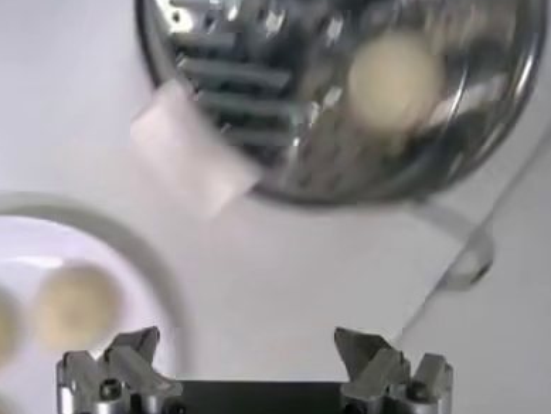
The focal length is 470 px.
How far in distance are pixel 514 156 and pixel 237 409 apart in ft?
1.85

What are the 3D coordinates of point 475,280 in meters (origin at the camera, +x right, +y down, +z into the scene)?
(0.231, 0.086, 0.563)

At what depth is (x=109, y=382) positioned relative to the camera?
0.14m

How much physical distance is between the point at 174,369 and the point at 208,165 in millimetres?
210

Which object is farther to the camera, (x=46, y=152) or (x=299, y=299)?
(x=299, y=299)

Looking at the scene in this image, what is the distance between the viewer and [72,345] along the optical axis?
42.0cm

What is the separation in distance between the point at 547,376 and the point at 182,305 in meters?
0.41

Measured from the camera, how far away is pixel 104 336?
1.413 ft

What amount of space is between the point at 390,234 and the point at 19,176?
0.40 meters

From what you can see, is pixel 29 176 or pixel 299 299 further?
pixel 299 299

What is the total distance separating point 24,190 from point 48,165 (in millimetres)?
33

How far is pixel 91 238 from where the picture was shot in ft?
1.41

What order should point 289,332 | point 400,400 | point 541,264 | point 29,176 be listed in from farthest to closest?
point 541,264 > point 289,332 > point 29,176 > point 400,400

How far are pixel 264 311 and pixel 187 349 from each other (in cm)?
9.0

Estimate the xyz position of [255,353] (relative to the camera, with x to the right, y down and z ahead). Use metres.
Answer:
(-0.022, 0.155, 0.484)

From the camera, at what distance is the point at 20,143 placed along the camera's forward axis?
418 mm

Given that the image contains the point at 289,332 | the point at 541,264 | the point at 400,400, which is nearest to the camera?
the point at 400,400

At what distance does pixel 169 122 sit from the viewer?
18.27 inches

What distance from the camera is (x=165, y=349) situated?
0.45 metres

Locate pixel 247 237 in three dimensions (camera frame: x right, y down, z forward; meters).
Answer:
(-0.031, 0.032, 0.487)

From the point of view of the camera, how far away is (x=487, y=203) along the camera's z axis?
589 mm

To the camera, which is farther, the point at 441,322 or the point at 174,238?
the point at 441,322

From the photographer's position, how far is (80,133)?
1.431 feet
